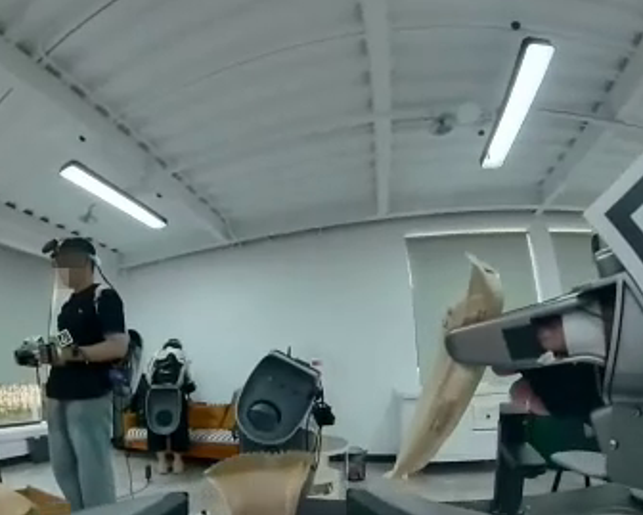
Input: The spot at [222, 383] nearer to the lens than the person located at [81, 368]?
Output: nope
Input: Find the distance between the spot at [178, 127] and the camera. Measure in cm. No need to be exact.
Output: 211 cm or so.
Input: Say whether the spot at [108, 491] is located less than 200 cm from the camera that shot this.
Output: yep
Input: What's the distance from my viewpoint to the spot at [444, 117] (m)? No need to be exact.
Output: The spot at [444, 117] sits about 1.86 m away.
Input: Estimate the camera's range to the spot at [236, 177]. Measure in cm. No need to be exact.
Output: Around 278 cm.
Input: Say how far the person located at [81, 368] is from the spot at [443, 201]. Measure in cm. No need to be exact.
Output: I'd say 346 cm.
